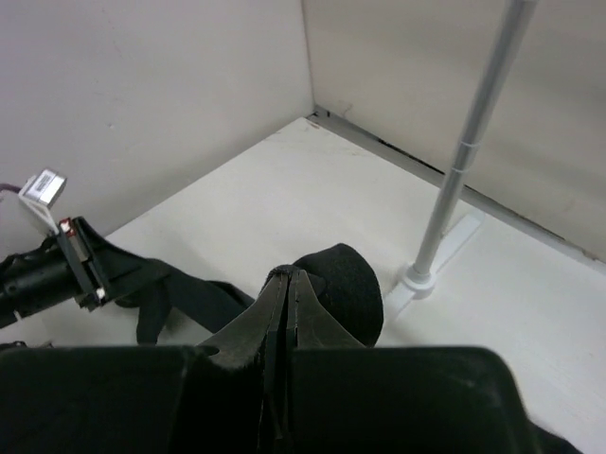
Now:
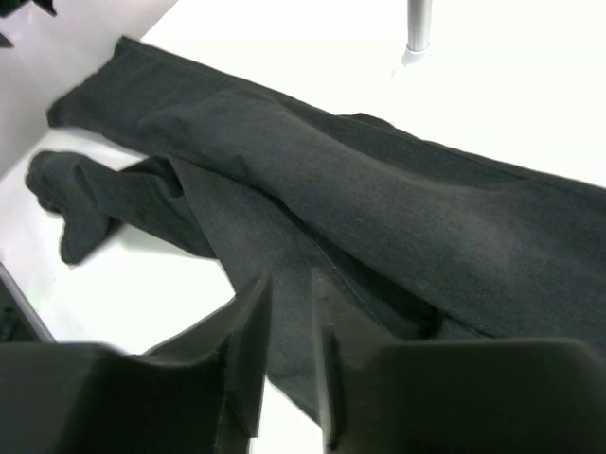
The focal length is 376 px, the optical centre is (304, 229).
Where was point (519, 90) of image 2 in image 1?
[483, 313]
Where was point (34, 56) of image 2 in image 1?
[126, 170]
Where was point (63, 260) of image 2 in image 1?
hidden
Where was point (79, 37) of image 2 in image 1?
[163, 161]
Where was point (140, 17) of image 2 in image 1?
[211, 154]
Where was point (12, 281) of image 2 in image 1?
hidden
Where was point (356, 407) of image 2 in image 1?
on the gripper
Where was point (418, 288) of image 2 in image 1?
out of view
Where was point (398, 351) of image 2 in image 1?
on the gripper
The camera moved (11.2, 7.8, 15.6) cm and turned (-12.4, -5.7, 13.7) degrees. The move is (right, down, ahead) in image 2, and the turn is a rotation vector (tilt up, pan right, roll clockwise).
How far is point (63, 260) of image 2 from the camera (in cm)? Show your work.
Match in image 1: hidden, so can't triangulate
Depth ~ 45.3 cm
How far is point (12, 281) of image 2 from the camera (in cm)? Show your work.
Match in image 1: hidden, so can't triangulate
Depth ~ 48.3 cm
